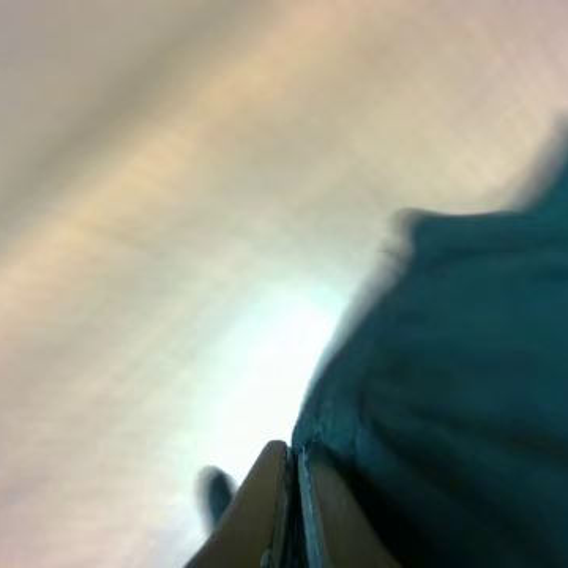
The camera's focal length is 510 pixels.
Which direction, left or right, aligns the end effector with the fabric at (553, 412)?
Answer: right
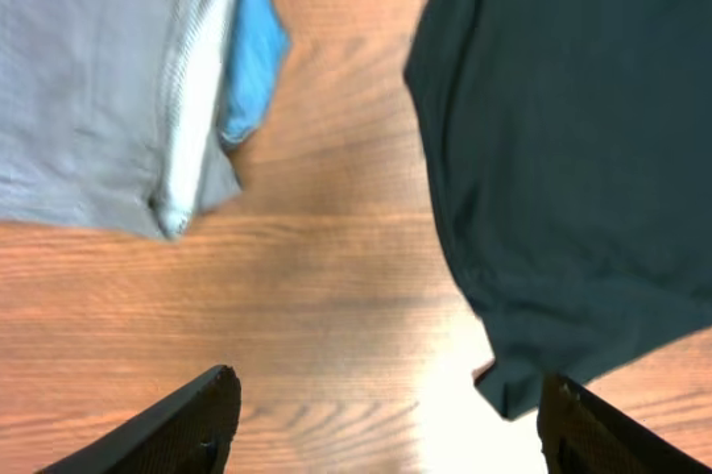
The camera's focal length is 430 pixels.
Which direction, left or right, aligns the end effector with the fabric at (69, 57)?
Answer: left
